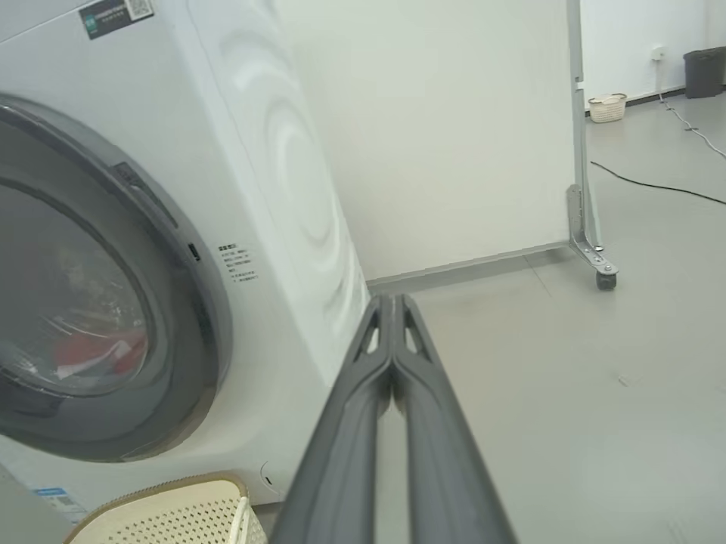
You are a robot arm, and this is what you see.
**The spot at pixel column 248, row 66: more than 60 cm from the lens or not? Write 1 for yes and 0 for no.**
0

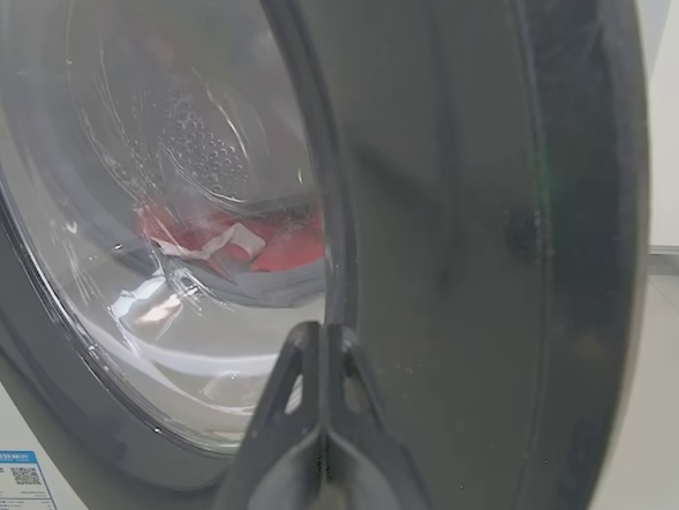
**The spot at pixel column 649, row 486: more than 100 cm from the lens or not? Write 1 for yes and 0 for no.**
0

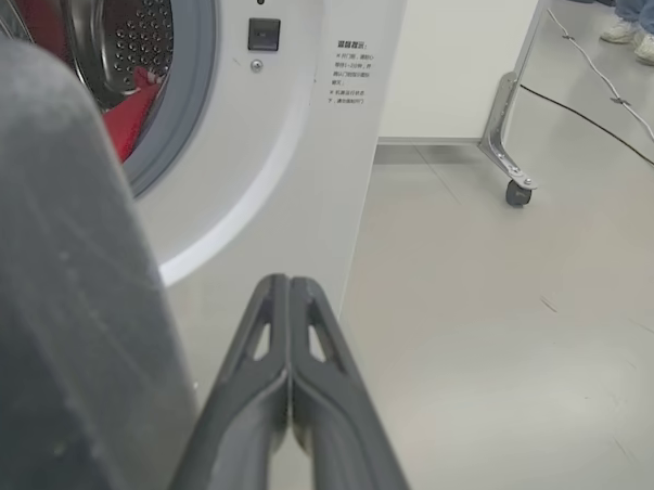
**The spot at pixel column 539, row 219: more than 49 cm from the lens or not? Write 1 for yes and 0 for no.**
1

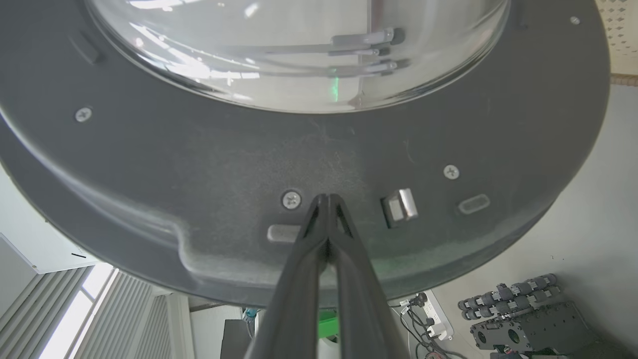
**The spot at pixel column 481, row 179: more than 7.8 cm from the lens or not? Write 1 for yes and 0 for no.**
1

